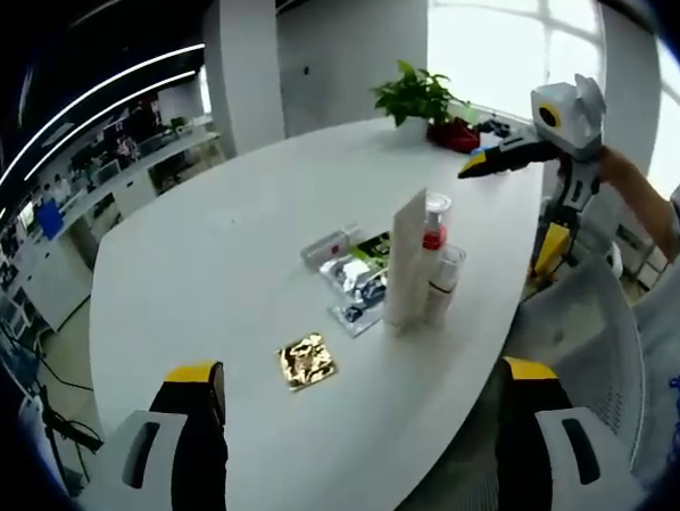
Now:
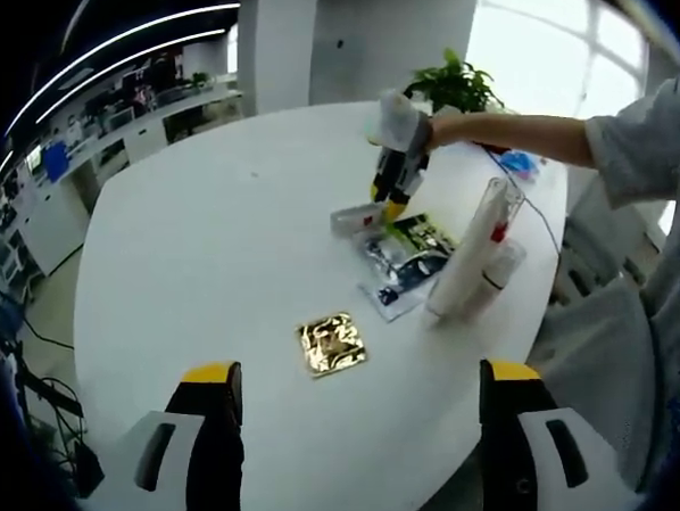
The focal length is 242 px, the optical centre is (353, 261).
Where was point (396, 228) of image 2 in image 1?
[360, 250]
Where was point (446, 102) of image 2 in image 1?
[407, 114]
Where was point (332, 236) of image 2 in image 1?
[303, 269]
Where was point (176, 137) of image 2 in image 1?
[163, 185]
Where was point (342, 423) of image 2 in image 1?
[319, 429]
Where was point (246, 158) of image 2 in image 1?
[224, 204]
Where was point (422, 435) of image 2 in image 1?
[393, 435]
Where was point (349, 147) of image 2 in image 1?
[317, 178]
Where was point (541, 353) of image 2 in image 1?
[516, 345]
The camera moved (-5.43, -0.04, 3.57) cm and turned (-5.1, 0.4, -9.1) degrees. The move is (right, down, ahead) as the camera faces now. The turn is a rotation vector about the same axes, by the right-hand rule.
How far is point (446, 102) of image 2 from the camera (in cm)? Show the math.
In image 1: (407, 114)
Lens distortion: too large to triangulate
Estimated depth: about 73.5 cm
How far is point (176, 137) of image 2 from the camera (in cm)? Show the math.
In image 1: (163, 185)
Lens distortion: too large to triangulate
Estimated depth: about 211.6 cm
